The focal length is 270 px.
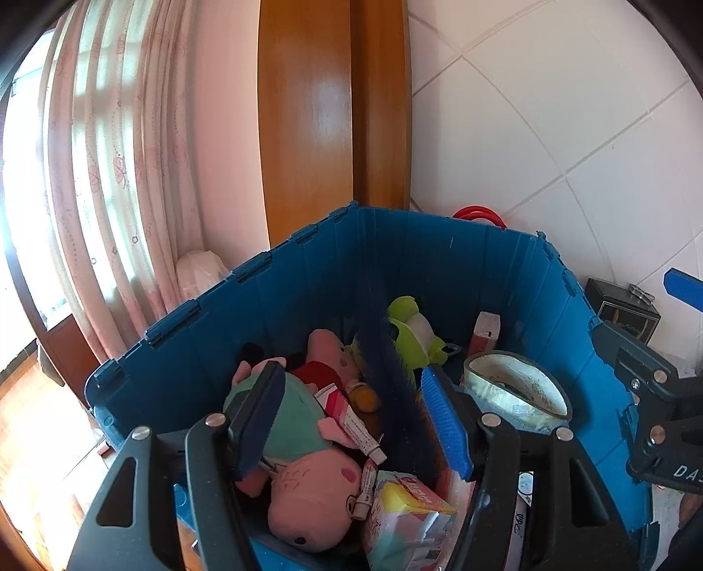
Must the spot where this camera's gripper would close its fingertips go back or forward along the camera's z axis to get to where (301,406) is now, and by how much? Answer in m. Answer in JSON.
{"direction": "forward", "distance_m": 0.091}

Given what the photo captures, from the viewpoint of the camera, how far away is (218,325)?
245 millimetres

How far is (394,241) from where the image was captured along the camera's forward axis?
54.5 centimetres

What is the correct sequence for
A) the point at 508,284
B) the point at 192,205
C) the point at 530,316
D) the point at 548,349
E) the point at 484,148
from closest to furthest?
1. the point at 548,349
2. the point at 530,316
3. the point at 508,284
4. the point at 484,148
5. the point at 192,205

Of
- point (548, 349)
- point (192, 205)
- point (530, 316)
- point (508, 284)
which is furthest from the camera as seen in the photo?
point (192, 205)

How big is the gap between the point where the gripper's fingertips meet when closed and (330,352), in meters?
0.258

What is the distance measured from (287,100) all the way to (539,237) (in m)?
0.669

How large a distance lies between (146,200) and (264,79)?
0.635 m

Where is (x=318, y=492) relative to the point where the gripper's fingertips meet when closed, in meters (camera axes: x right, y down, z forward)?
(-0.023, 0.110, 0.032)

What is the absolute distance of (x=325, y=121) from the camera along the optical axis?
0.551 meters

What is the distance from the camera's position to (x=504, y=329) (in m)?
0.494

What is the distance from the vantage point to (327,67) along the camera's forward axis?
47.0cm

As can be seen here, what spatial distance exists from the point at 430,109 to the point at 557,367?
0.656 metres

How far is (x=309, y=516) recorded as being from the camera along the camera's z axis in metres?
0.142

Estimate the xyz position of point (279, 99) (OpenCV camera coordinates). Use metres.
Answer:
(-0.188, -0.527, 0.560)

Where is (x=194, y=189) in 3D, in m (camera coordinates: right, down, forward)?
(-0.729, -0.504, 1.042)

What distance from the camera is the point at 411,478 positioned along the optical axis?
0.187 metres

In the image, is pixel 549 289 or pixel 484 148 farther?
pixel 484 148

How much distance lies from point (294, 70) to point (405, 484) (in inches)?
32.31

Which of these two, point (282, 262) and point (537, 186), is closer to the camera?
point (282, 262)

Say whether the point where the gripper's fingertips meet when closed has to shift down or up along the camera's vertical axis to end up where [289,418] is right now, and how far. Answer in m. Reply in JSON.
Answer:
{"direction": "down", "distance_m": 0.068}

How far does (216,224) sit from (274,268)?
1036 millimetres

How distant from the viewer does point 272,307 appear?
32.2 centimetres

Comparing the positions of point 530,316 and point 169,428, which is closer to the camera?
point 169,428

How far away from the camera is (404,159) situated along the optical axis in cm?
57.1

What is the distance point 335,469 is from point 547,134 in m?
0.790

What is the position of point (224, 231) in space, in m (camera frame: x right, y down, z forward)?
(-0.587, -0.308, 1.140)
